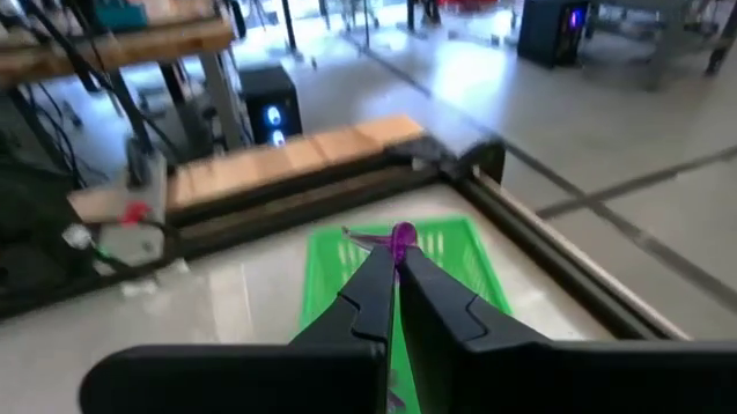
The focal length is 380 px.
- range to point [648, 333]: 23.0 cm
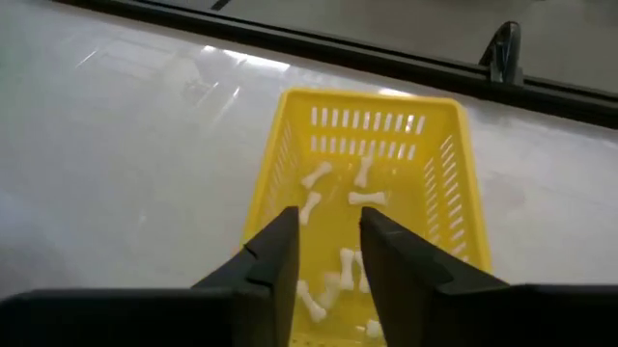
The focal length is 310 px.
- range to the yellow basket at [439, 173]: 19.8 cm
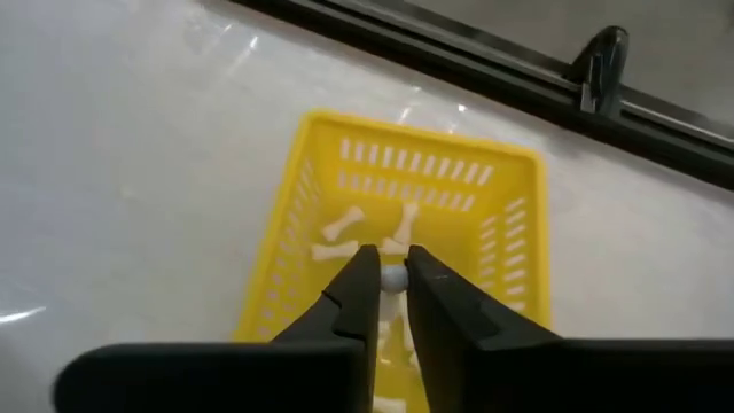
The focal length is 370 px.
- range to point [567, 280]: 21.0 cm
